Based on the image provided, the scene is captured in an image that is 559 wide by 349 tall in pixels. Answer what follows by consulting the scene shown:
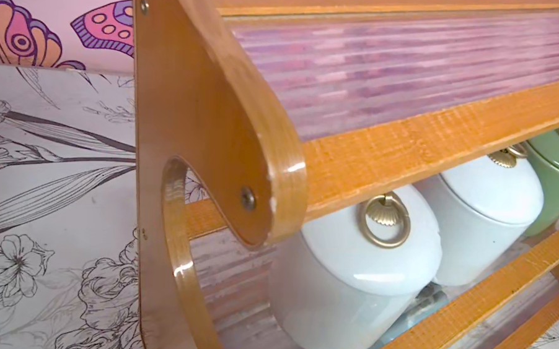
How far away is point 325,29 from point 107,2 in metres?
0.43

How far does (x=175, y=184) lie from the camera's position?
193 millimetres

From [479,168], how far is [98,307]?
32.6 centimetres

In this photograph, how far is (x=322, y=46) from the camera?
0.557 feet

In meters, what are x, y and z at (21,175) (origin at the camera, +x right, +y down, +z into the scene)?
(-0.243, 0.001, 0.448)

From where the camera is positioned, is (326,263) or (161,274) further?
(161,274)

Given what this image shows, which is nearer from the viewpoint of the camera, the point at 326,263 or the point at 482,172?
the point at 326,263

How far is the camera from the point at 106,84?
546mm

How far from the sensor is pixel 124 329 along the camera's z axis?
1.228ft

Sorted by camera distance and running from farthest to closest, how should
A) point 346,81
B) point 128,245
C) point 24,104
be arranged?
point 24,104 > point 128,245 > point 346,81

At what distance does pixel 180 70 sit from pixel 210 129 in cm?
2.4

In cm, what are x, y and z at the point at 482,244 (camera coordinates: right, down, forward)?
(12.2, 3.9, 23.3)

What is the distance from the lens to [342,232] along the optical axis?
0.586 feet

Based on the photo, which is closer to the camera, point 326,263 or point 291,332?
point 326,263

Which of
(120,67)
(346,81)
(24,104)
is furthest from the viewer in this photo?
(120,67)

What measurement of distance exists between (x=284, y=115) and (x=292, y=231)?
0.03 metres

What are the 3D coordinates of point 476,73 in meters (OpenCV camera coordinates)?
(0.095, -0.046, 0.187)

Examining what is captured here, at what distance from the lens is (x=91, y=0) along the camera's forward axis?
0.52m

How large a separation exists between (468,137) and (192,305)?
146mm

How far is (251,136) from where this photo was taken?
10.4cm

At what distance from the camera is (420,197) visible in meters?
0.20

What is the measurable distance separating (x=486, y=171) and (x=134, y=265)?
1.051ft

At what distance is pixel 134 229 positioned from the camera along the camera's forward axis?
43.3 centimetres
